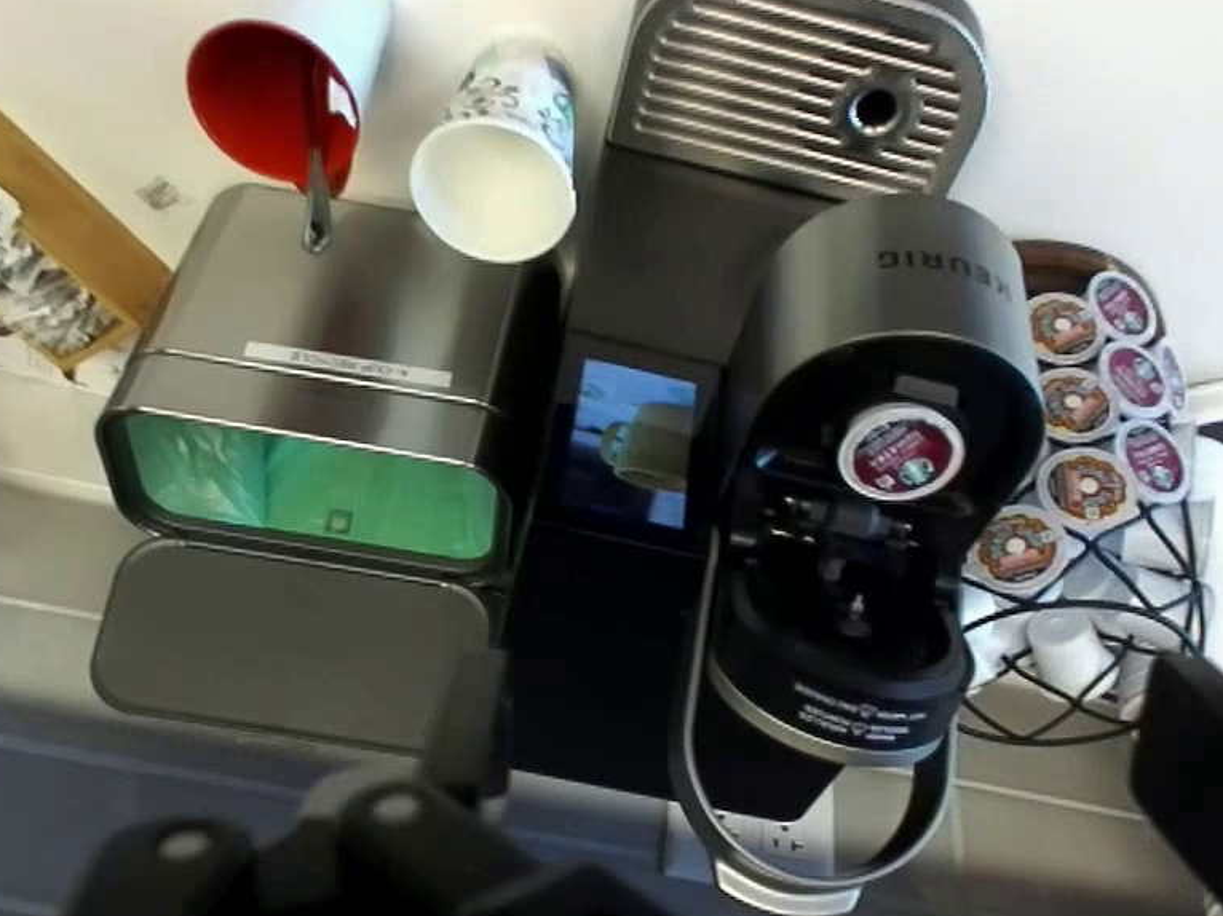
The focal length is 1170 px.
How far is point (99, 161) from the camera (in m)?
0.768
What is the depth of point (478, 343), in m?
0.697
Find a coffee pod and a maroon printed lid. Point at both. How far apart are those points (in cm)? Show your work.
Coffee pod: at (1120, 300), depth ≈ 70.4 cm
Maroon printed lid: at (1134, 375), depth ≈ 66.9 cm
Offset across the image ≈ 5.1 cm
Depth offset = 70.4 - 66.9 = 3.5 cm
Total distance = √(offset across the image² + depth offset²) = √(5.1² + 3.5²) = 6.2 cm
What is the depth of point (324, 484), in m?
0.749
